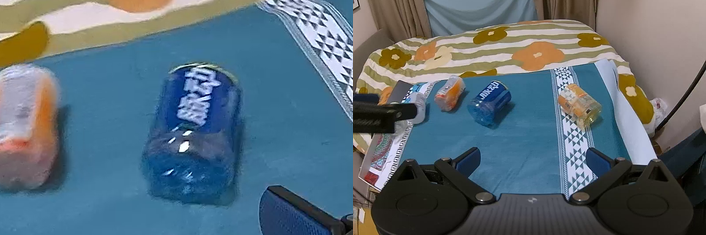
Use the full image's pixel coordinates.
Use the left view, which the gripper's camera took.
Actual length of the blue cup at 193,134, please. Round it. Tell me briefly. -> 4 in end to end.
teleop here, will the blue cup at 193,134 fit between the pads at 1 in open? Return a boolean. -> false
